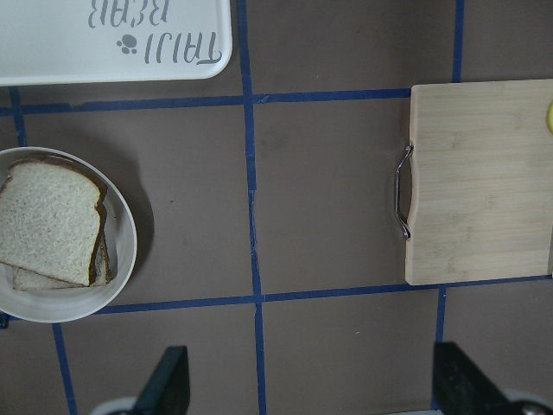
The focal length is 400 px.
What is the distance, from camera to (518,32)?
44.5 centimetres

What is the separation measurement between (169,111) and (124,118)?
0.049 meters

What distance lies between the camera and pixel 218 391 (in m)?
0.523

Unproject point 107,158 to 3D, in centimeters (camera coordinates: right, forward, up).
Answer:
(-18.8, 44.3, 5.4)

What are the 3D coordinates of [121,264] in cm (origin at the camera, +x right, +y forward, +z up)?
(-18.1, 46.3, -6.6)

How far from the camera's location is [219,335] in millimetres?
504

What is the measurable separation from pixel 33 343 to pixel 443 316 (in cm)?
51.6

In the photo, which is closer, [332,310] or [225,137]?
[225,137]

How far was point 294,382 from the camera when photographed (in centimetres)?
52.9

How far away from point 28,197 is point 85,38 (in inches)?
6.74

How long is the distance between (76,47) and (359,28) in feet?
0.970

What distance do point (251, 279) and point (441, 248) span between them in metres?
0.232

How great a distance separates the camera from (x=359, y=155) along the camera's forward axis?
46.4cm

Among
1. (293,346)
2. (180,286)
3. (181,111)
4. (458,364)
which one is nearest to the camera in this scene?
(458,364)

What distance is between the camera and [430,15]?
17.09 inches

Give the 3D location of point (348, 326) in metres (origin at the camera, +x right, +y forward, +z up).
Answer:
(0.090, 0.515, -0.152)

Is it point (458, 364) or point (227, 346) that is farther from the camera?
point (227, 346)

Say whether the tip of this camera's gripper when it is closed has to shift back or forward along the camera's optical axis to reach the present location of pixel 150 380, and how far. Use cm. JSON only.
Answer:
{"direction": "back", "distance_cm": 3.9}

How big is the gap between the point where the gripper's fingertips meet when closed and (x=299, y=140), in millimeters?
323

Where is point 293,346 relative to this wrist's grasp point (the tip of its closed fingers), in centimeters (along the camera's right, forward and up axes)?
(0.8, 35.6, -12.0)

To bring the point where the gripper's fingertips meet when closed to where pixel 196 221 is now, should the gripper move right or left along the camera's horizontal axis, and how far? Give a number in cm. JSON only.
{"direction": "left", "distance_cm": 10.7}

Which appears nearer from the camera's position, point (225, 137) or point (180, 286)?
point (225, 137)

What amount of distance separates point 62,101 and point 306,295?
0.352 metres

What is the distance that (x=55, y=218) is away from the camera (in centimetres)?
40.9

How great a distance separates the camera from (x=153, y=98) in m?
0.432

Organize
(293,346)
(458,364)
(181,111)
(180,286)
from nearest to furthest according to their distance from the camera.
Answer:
(458,364) < (181,111) < (180,286) < (293,346)

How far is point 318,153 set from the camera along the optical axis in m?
0.460
